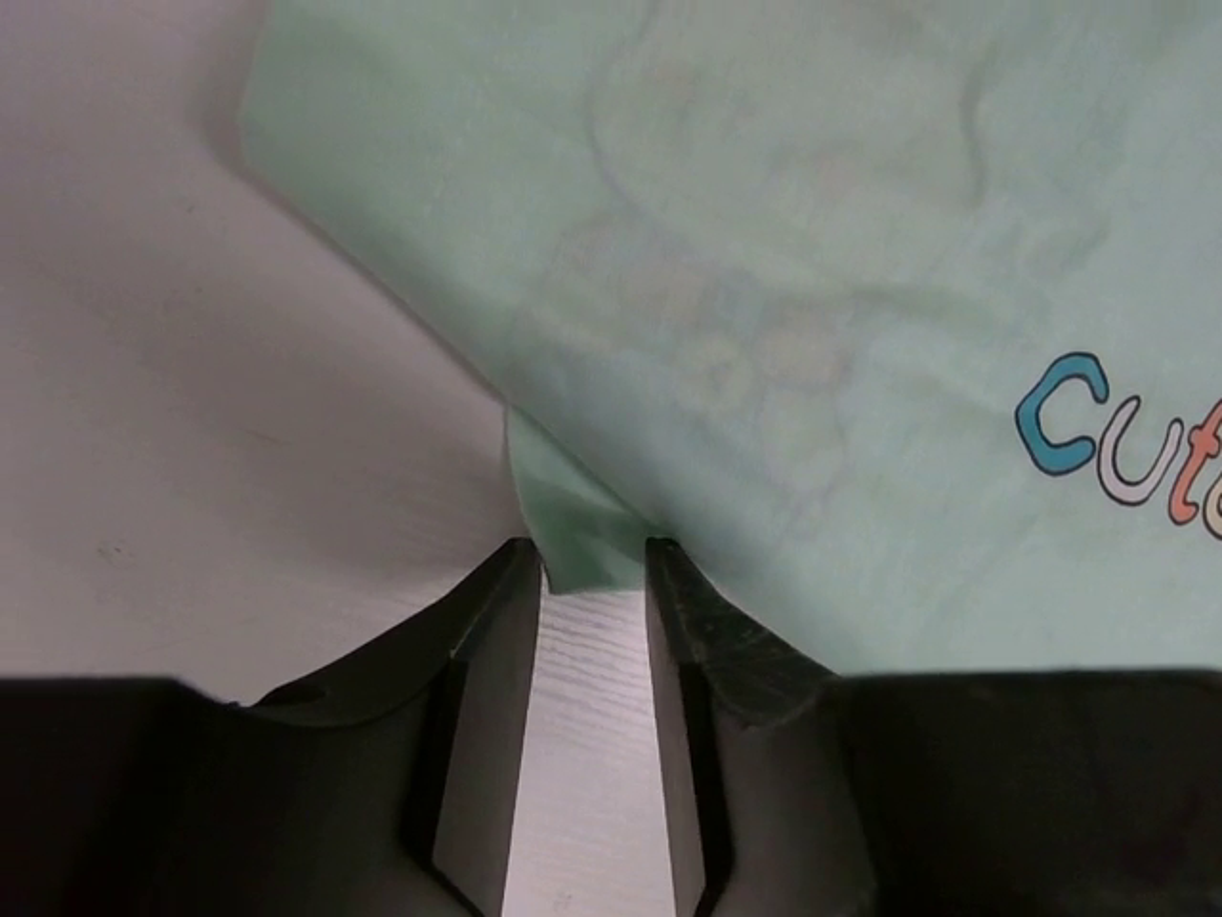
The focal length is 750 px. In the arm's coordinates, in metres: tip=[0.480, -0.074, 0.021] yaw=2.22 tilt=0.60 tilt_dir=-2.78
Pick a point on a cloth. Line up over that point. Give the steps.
Cloth: at (833, 287)
Spot straight below the gripper: (587, 550)
Offset right in the picture ≈ 0.046 m
Offset up in the picture ≈ 0.051 m
Picture right, in the arm's axes = (cos(yaw), sin(yaw)) = (cos(2.22), sin(2.22)) = (-0.605, 0.797)
Picture up, in the arm's axes = (-sin(yaw), cos(yaw)) = (-0.797, -0.605)
Move = offset right × picture right + offset up × picture up = 0.046 × (-0.605, 0.797) + 0.051 × (-0.797, -0.605) = (-0.068, 0.006) m
New position = tip + move = (0.480, -0.074) + (-0.068, 0.006) = (0.412, -0.068) m
Length of the move = √((-0.068)² + 0.006²) = 0.068 m
Lined up before moving (within 0.02 m)? 0.068 ≥ 0.02, so no
